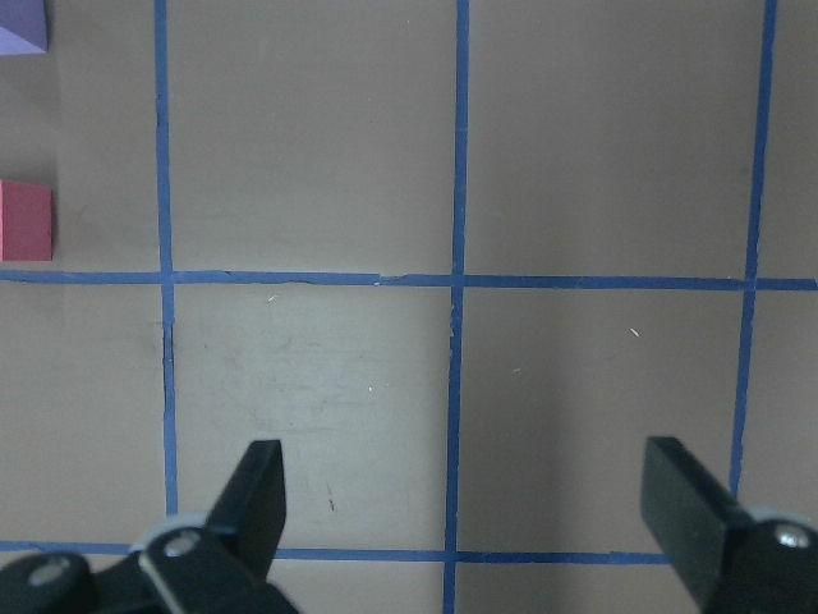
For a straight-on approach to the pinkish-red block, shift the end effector 0.323 m to the left and 0.055 m up.
